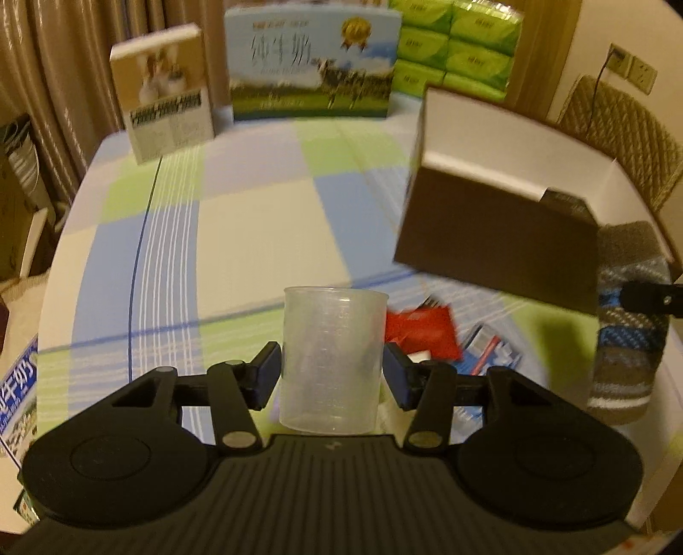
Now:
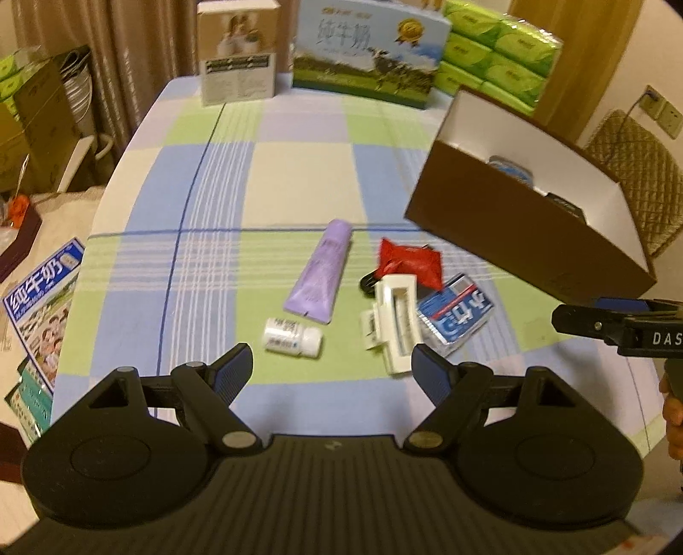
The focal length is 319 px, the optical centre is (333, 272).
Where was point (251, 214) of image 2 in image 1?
[208, 299]
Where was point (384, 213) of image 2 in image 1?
[368, 260]
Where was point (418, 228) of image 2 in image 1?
[413, 271]
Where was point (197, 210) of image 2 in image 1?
[144, 303]
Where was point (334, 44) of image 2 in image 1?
[271, 63]
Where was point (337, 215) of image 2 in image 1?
[313, 275]
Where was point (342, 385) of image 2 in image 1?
hidden
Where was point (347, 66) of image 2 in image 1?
[291, 86]
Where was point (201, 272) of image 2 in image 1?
hidden
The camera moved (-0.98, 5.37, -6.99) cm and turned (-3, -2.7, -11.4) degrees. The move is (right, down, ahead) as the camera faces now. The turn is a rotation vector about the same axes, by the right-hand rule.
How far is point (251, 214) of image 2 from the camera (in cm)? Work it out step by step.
In image 1: (208, 299)
Lens distortion: too large to triangulate
Estimated depth ≈ 35.2 cm
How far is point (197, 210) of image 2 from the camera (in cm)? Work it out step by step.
In image 1: (144, 303)
Lens distortion: too large to triangulate
Estimated depth ≈ 34.5 cm
